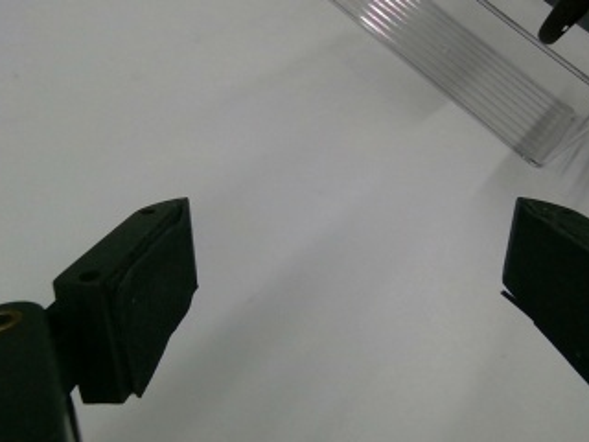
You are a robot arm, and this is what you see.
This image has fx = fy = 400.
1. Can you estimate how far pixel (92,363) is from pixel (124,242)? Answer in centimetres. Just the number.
2.3
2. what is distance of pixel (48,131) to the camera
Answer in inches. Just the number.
8.9
